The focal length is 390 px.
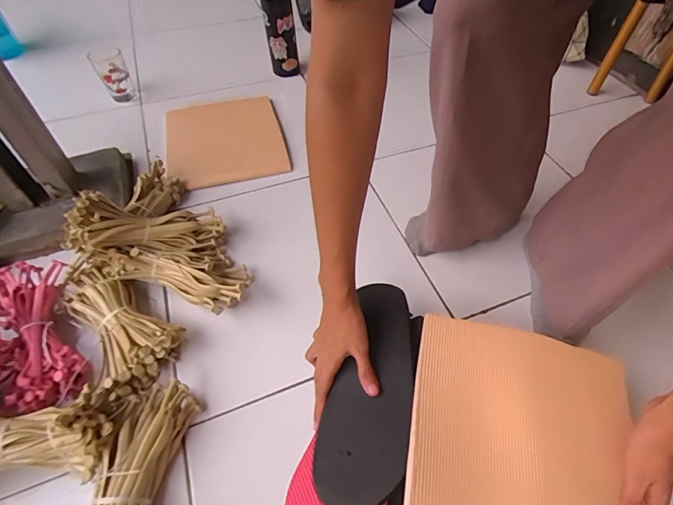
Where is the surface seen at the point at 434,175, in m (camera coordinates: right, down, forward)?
(0.134, -0.104, 0.517)

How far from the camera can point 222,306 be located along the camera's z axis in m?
0.580

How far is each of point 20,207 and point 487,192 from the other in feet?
2.486

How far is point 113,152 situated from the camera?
81.6 cm

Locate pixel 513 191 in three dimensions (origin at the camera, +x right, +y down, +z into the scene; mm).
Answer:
(274, -94, 582)

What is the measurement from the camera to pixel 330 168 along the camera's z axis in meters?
0.347

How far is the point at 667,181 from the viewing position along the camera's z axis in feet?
1.154

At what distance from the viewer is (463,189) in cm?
52.9

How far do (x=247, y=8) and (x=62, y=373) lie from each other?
1418mm

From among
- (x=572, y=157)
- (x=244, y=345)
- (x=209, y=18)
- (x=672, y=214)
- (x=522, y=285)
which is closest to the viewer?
(x=672, y=214)

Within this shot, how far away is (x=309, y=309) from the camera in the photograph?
65.8cm

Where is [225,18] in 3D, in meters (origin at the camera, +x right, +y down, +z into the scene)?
(-0.378, -0.809, 1.397)

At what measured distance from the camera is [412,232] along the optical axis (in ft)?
2.209

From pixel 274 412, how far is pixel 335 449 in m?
0.145

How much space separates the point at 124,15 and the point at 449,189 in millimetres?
1267

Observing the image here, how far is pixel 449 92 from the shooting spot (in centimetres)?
42.1

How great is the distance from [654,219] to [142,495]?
1.992 feet

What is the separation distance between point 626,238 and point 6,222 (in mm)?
867

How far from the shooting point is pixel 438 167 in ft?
1.624

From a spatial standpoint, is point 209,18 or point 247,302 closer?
point 247,302

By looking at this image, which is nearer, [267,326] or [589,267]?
[589,267]

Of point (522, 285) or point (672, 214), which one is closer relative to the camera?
point (672, 214)

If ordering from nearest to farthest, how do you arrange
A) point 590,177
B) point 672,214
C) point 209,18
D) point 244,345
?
point 672,214, point 590,177, point 244,345, point 209,18
